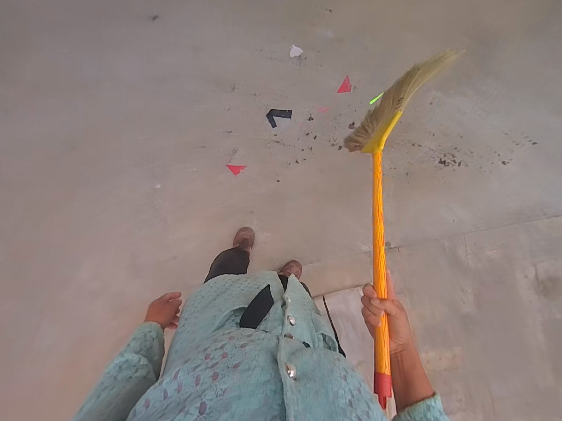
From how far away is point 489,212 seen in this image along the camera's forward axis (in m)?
1.27

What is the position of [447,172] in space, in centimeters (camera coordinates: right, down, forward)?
(88.5, -19.9, 126.5)

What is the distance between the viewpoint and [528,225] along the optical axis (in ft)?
4.17

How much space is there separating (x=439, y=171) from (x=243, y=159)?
1032 millimetres

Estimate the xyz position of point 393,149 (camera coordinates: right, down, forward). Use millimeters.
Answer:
(579, -316, 1230)

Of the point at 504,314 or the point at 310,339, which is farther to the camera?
the point at 504,314

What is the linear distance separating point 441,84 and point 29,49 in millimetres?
2092

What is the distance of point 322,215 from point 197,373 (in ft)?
3.36

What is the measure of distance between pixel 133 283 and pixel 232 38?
1.27 meters

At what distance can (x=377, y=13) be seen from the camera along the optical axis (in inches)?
48.21

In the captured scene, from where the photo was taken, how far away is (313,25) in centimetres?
120.4

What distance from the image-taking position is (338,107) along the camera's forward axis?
1221 mm

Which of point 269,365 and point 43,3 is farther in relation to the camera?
point 43,3

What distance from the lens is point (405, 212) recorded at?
1208mm

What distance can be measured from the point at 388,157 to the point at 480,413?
4.616 feet

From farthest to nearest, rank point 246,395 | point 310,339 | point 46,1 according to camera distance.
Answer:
point 46,1 → point 310,339 → point 246,395

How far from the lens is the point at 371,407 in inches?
9.30

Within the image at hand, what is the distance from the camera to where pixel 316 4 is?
47.25 inches

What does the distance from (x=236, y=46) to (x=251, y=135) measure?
1.427 ft

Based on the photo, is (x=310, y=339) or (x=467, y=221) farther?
(x=467, y=221)

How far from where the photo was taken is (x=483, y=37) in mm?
1242

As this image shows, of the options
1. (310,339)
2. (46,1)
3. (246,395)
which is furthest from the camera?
(46,1)

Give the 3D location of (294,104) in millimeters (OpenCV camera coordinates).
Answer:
(69, -532, 1199)
